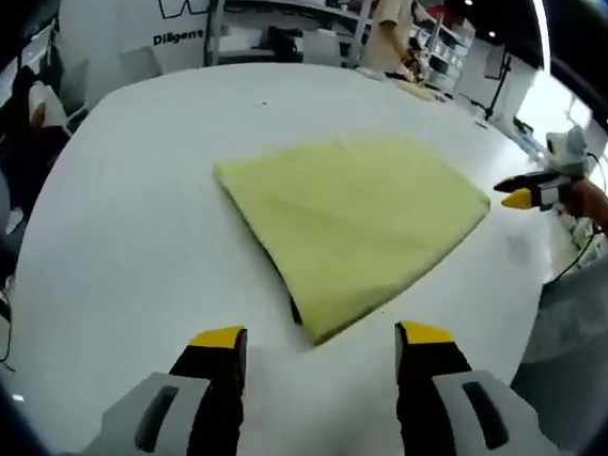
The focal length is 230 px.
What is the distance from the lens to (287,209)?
0.702 ft

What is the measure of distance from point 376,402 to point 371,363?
3.0 cm

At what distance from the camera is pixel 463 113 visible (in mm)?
1006

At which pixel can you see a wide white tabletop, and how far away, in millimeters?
(131, 237), 172 millimeters

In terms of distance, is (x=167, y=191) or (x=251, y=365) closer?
(x=251, y=365)

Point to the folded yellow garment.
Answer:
(361, 221)

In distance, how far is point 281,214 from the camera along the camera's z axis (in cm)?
21.0

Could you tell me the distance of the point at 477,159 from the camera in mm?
453

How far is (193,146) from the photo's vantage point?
0.279 meters

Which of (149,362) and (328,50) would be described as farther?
(328,50)

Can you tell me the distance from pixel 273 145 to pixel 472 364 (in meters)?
0.348

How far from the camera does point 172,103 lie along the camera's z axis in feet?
1.300

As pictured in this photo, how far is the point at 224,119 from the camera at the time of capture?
0.346 m

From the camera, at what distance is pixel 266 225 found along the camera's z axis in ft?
0.649

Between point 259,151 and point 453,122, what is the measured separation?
839mm

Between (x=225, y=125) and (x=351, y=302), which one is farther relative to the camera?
(x=225, y=125)

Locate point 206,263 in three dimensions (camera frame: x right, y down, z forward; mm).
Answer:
(-79, 28, 171)

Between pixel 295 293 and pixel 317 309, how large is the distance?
20 mm

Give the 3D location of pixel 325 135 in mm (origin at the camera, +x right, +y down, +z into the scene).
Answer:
(33, -150, 345)
